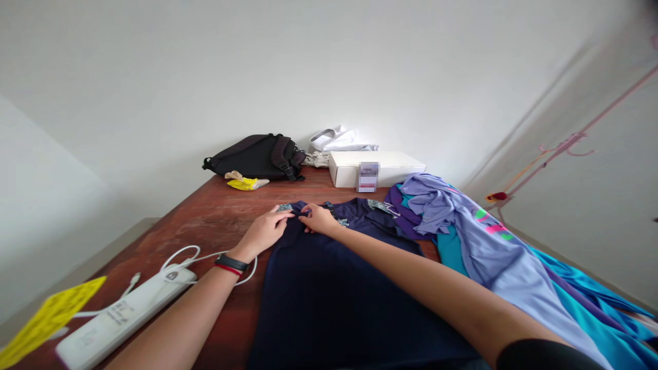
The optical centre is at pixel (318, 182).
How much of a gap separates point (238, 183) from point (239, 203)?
125mm

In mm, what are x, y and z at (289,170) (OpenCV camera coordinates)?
(-115, -62, 632)

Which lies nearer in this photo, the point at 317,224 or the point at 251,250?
the point at 251,250

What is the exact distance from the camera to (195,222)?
1.535ft

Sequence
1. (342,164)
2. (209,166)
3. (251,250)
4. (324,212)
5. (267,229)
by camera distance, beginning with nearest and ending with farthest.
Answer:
(251,250), (267,229), (324,212), (342,164), (209,166)

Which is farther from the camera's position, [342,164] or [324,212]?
[342,164]

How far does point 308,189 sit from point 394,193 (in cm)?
31.9

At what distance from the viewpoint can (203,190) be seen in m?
0.64

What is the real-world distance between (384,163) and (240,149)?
64.9 centimetres

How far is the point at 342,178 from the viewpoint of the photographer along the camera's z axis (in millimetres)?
616

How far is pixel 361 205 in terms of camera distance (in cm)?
52.1

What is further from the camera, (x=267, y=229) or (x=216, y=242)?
(x=216, y=242)

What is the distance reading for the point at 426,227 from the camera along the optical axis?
1.370ft

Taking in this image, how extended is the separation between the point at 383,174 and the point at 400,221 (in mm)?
215

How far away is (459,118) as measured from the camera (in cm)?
110.4

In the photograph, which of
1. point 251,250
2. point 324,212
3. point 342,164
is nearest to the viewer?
point 251,250

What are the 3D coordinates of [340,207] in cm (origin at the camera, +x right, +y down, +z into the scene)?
(7.2, 10.6, 52.8)

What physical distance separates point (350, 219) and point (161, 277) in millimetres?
429

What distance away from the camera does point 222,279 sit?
10.61 inches

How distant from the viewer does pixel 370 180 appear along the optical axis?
577 millimetres

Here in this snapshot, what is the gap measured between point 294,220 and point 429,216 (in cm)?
38.0

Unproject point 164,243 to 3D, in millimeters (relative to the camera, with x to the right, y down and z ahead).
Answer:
(-396, 206, 406)

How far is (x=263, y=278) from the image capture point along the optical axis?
316 millimetres
